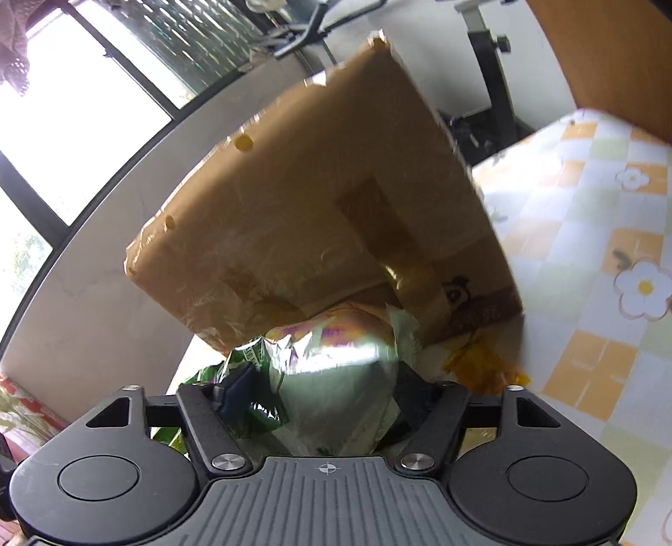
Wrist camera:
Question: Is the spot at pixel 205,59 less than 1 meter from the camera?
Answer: no

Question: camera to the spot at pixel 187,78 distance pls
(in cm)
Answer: approximately 126.9 centimeters

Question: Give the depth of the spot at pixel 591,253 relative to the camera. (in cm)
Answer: approximately 21.4 centimeters

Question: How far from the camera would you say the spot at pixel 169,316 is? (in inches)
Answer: approximately 45.4 inches

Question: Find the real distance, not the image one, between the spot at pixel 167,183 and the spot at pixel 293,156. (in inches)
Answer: approximately 45.4 inches

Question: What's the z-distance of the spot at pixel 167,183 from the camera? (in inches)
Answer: approximately 43.2 inches

